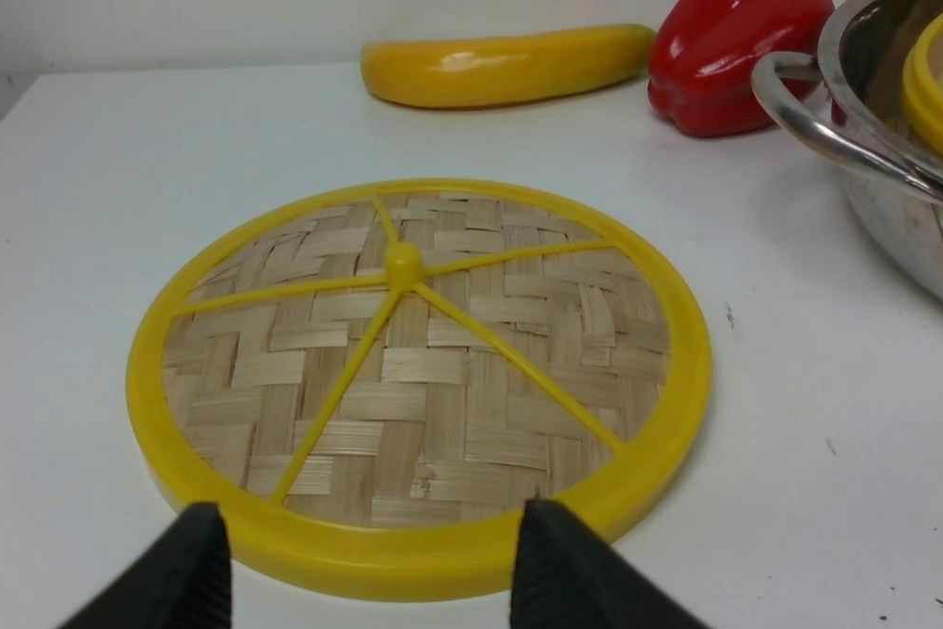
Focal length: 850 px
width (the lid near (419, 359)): 20.2 cm
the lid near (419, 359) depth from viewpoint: 29.7 cm
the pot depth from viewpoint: 28.8 cm
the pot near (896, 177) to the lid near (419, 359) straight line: 17.2 cm
